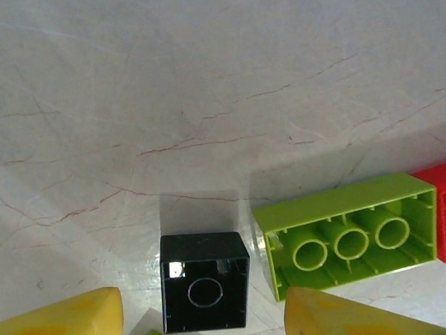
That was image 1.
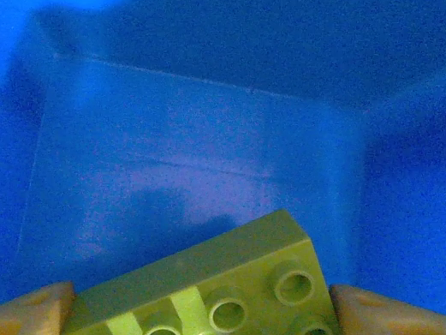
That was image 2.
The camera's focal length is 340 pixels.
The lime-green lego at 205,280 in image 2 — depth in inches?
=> 3.1 inches from the camera.
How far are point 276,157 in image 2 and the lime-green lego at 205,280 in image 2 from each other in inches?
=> I'd say 2.8 inches.
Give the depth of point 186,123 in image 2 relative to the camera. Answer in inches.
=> 5.1 inches.
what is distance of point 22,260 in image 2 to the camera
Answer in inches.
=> Its depth is about 4.4 inches.
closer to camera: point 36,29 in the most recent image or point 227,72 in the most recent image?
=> Point 36,29 in the most recent image, it seems.
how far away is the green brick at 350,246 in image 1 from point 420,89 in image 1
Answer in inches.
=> Just about 2.6 inches.
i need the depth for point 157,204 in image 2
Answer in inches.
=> Maybe 4.9 inches.
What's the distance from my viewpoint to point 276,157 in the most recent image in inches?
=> It's about 5.4 inches away.
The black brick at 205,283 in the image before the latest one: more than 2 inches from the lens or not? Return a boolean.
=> True
